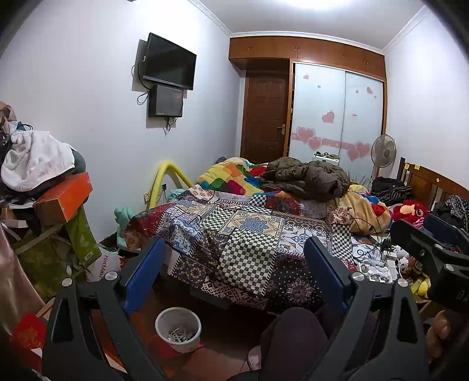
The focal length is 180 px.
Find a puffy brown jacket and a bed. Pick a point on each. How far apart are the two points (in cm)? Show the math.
Puffy brown jacket: at (304, 178), depth ≈ 97.2 cm
Bed: at (249, 234), depth ≈ 72.5 cm
Difference in the image plane ≈ 41.7 cm
Depth difference = 97.2 − 72.5 = 24.7 cm
Straight-line distance = √(difference in the image plane² + depth difference²) = √(41.7² + 24.7²) = 48.5 cm
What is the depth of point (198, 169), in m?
2.30
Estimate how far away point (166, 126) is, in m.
1.57
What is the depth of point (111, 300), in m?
0.06
